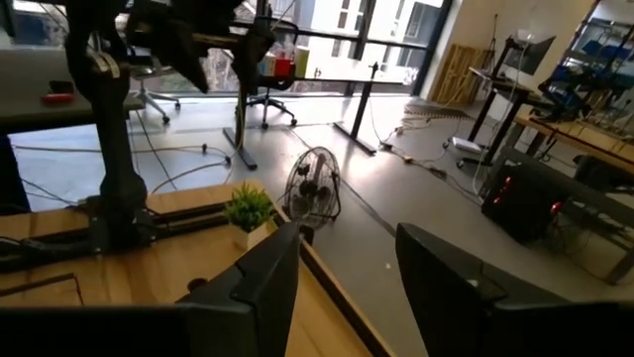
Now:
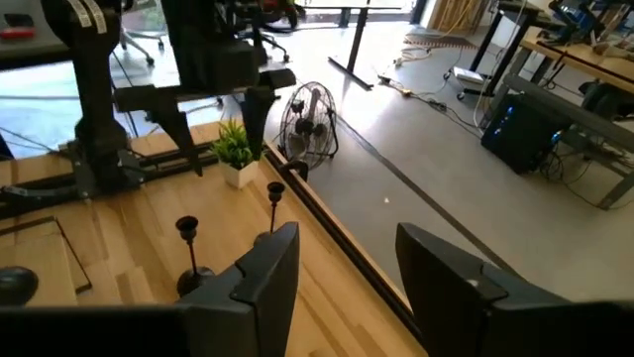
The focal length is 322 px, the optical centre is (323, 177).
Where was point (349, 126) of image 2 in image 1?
[352, 189]
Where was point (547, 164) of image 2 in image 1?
[548, 234]
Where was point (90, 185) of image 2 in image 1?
[104, 241]
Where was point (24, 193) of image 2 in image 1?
[41, 247]
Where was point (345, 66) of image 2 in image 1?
[349, 132]
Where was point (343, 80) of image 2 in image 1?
[347, 145]
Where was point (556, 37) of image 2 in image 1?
[546, 114]
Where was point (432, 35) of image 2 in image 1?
[431, 106]
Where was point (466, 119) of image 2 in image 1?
[465, 187]
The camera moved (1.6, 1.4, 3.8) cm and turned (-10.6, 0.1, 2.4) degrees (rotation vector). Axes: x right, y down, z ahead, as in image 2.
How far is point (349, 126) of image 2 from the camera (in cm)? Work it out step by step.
Same point in image 1: (352, 189)
Lens distortion: small
Without the rotation = (352, 189) rotated by (10.6, -0.1, -2.4) degrees = (351, 128)
Shift in x = 351 − 349 = 2 px, too small to triangulate
Depth ≈ 278.1 cm
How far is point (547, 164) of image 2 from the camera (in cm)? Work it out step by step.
Same point in image 1: (548, 234)
Lens distortion: small
Without the rotation = (548, 234) rotated by (10.6, -0.1, -2.4) degrees = (545, 165)
Shift in x = 545 − 547 = -2 px, too small to triangulate
Depth ≈ 272.9 cm
